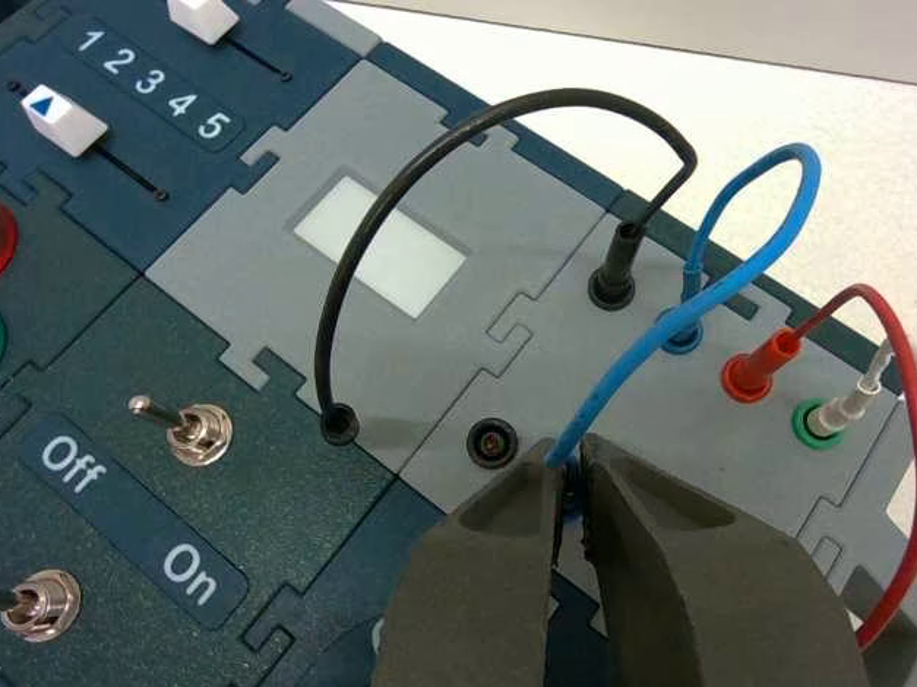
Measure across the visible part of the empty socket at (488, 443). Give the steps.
Real span ≈ 1.4 cm
Opposite edges: (467, 443), (518, 443)
Span in the image = 518 − 467 = 51 px
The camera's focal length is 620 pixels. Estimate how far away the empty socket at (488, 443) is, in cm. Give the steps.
Depth = focal length × real span ÷ span in the image = 620 × 1.4 ÷ 51 = 17.0 cm
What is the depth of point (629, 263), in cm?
16.2
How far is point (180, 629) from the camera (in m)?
0.153
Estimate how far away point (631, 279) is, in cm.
17.7
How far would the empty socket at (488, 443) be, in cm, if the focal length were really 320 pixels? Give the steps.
Depth = focal length × real span ÷ span in the image = 320 × 1.4 ÷ 51 = 8.8 cm
